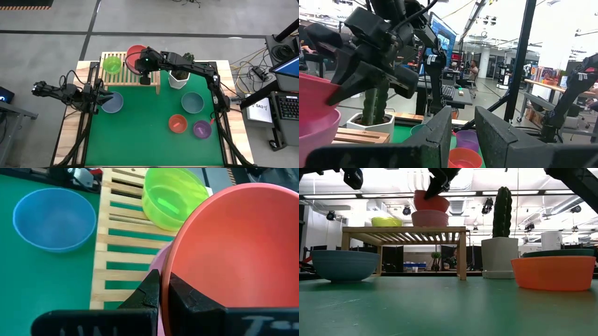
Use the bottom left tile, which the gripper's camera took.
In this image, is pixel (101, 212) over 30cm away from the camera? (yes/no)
no
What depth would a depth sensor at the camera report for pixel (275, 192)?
11.0cm
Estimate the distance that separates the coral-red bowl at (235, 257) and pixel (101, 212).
19.2cm
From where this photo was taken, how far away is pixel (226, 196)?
10.6cm
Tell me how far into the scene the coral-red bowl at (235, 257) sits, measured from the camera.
14.4cm
